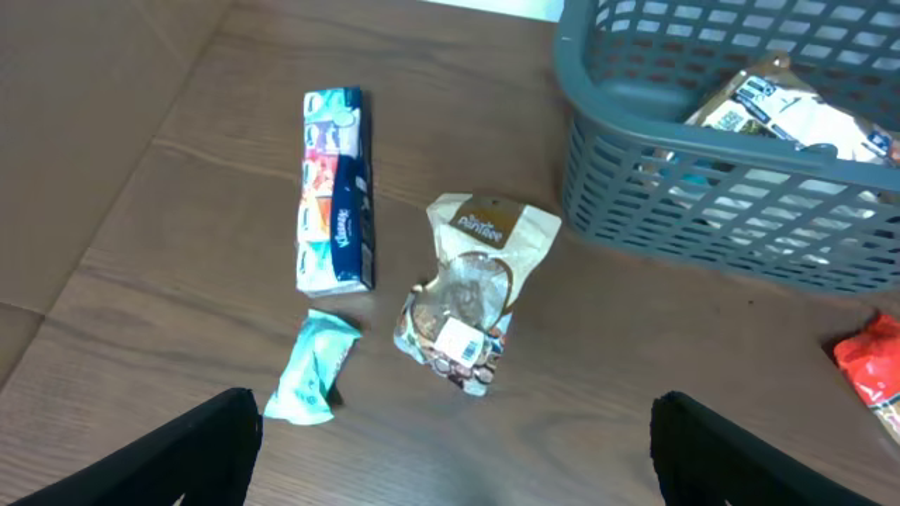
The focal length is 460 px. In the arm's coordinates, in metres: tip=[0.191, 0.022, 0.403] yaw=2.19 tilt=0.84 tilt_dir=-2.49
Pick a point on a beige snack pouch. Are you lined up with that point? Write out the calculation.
Beige snack pouch: at (495, 232)
Spot straight below the gripper: (464, 431)
Error right in the picture: about 0.036 m
Error up in the picture: about 0.207 m
Picture right, in the arm's axes = (cos(yaw), sin(yaw)) = (cos(2.19), sin(2.19)) = (-0.580, 0.814)
Picture up, in the arm's axes = (-sin(yaw), cos(yaw)) = (-0.814, -0.580)
Move = error right * picture right + error up * picture up = 0.036 * (-0.580, 0.814) + 0.207 * (-0.814, -0.580) = (-0.189, -0.091) m
Goal = tip + move = (0.191, 0.022) + (-0.189, -0.091) = (0.002, -0.069) m
Length of the move = sqrt((-0.189)^2 + (-0.091)^2) = 0.210 m
Lined up (within 0.02 m)? 0.210 >= 0.02, so no
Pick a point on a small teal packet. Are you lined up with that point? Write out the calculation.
Small teal packet: at (326, 338)
Spot straight below the gripper: (464, 431)
Error right in the picture: about -0.143 m
Error up in the picture: about 0.090 m
Picture right, in the arm's axes = (cos(yaw), sin(yaw)) = (cos(2.19), sin(2.19)) = (-0.580, 0.814)
Picture up, in the arm's axes = (-sin(yaw), cos(yaw)) = (-0.814, -0.580)
Move = error right * picture right + error up * picture up = -0.143 * (-0.580, 0.814) + 0.090 * (-0.814, -0.580) = (0.010, -0.169) m
Goal = tip + move = (0.191, 0.022) + (0.010, -0.169) = (0.201, -0.147) m
Length of the move = sqrt(0.010^2 + (-0.169)^2) = 0.169 m
Lined up (within 0.02 m)? 0.169 >= 0.02, so no
